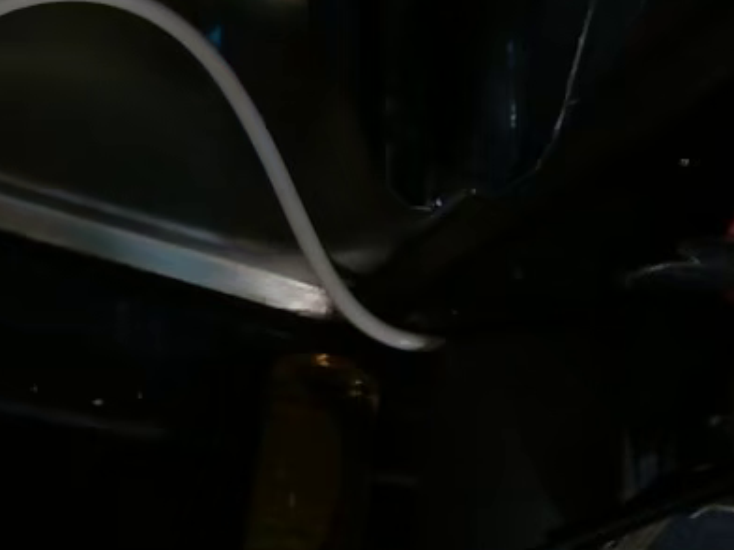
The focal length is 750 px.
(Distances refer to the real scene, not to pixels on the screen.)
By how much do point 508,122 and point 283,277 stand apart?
0.35m

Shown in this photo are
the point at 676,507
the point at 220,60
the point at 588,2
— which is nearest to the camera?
the point at 588,2

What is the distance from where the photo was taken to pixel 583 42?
0.07 meters

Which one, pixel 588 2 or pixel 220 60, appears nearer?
pixel 588 2

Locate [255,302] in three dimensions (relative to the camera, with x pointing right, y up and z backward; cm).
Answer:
(-6.5, -1.6, -43.2)

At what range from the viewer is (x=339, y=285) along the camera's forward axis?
1.294 feet

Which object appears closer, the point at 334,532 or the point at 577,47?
the point at 577,47

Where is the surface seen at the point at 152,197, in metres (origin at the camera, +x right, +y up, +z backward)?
(-0.115, 0.041, -0.401)

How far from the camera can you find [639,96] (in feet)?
0.87

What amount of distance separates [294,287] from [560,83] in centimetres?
36.3

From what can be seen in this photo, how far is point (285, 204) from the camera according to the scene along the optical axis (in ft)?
1.30

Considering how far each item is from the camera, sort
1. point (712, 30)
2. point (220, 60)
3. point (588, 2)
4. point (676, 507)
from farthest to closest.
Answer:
point (220, 60)
point (676, 507)
point (712, 30)
point (588, 2)

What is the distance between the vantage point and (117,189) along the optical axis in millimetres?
395

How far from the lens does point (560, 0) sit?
0.207 feet

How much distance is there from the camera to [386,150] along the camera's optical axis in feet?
0.26

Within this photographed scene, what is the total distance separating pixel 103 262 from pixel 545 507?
0.849 ft

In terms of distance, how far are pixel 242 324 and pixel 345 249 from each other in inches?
3.29

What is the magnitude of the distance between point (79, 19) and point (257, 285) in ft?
0.57

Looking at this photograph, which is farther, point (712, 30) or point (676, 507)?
point (676, 507)

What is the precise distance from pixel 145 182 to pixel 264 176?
0.07 m

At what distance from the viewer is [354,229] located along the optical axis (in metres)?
0.41

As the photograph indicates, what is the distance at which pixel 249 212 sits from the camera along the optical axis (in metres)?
0.42

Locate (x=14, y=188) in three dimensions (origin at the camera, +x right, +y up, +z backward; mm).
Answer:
(-176, 43, -376)
